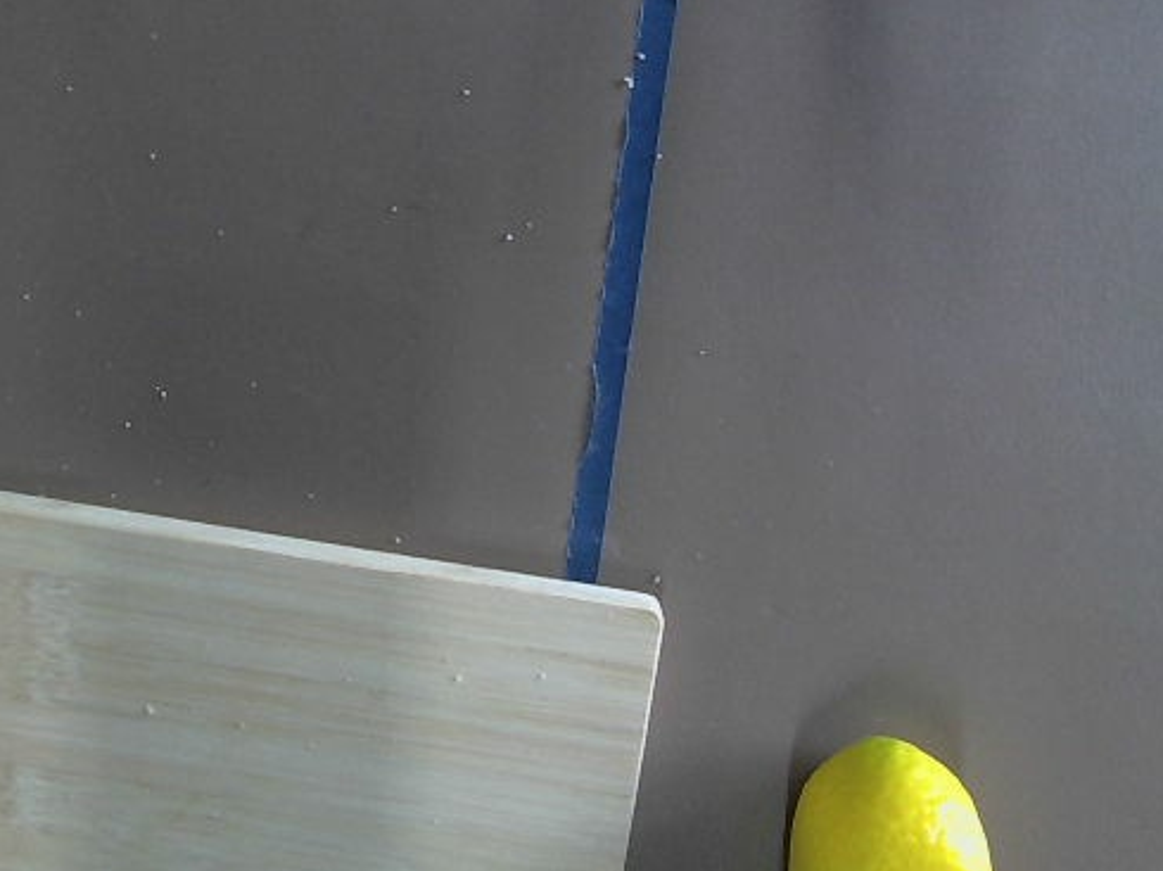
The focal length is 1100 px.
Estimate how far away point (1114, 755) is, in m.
0.333
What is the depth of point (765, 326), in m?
0.323
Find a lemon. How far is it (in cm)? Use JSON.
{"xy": [886, 838], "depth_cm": 29.0}
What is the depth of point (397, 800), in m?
0.320
